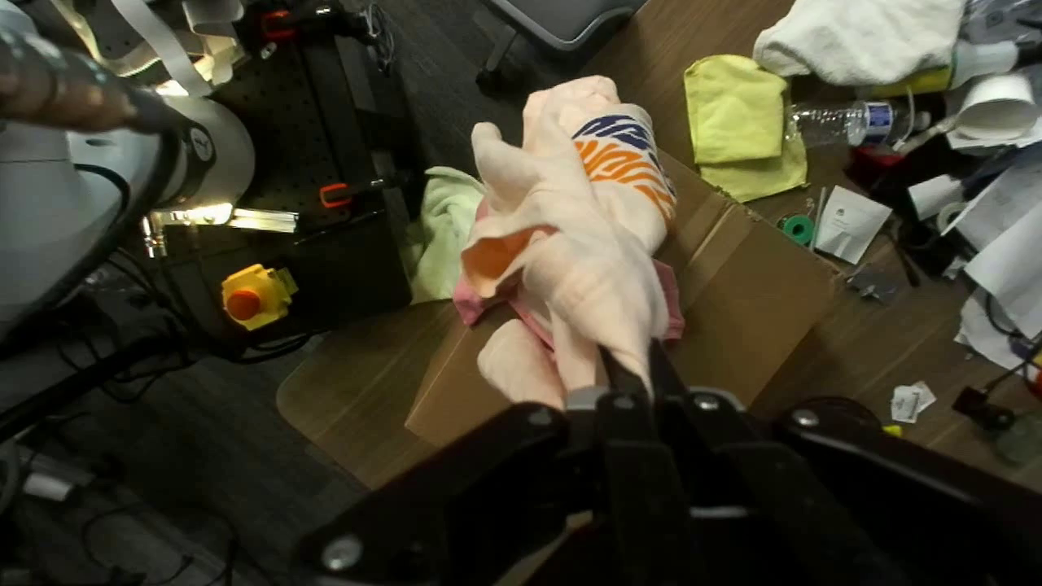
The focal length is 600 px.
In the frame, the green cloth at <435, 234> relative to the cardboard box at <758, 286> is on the left.
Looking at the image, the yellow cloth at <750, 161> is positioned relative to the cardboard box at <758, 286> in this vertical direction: up.
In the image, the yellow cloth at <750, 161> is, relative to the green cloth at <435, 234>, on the right.
